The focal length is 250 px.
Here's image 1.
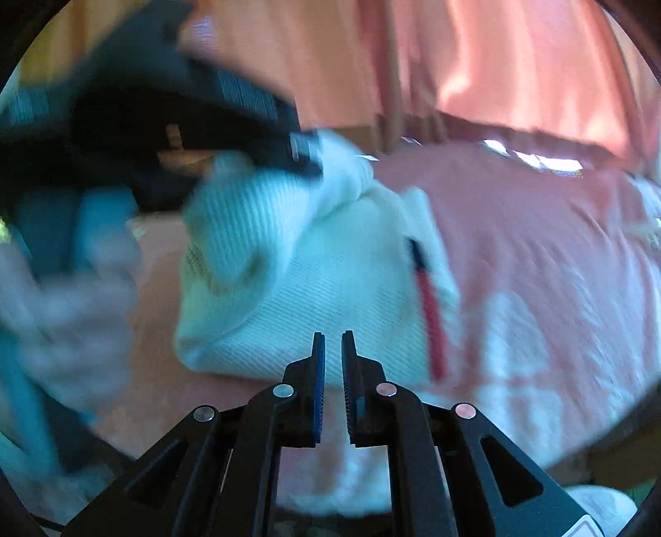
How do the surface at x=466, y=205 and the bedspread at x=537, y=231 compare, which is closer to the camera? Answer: the bedspread at x=537, y=231
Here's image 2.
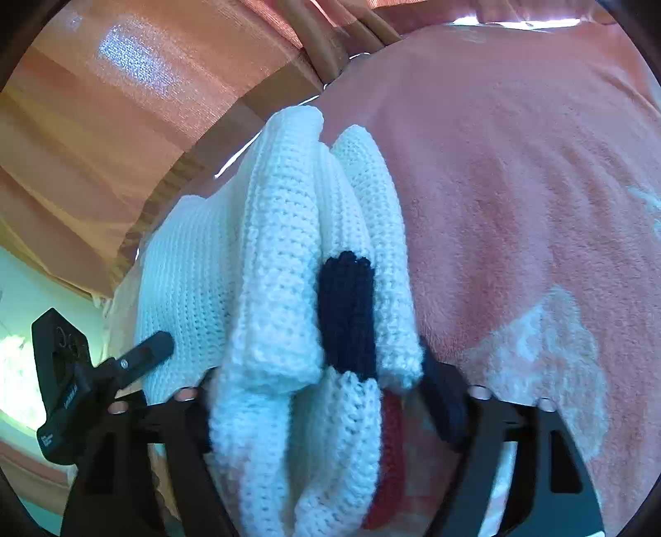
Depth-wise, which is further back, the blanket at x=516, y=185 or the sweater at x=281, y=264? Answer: the blanket
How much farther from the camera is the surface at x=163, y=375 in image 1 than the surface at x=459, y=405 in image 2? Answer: 145 mm
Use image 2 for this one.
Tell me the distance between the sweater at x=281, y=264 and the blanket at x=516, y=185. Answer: 142 mm
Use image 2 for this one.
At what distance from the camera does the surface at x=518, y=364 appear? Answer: 81 mm
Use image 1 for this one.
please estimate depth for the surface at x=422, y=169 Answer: 431 mm
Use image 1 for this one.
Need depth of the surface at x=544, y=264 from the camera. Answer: 226 mm
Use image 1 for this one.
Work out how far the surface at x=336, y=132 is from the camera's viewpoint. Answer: 482 mm
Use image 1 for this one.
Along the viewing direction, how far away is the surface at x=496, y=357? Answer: 166 mm
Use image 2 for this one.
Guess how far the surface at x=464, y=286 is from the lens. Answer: 113 mm
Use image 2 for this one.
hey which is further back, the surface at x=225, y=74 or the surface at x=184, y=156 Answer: the surface at x=184, y=156
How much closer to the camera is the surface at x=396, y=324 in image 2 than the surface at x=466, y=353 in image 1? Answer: 88 mm
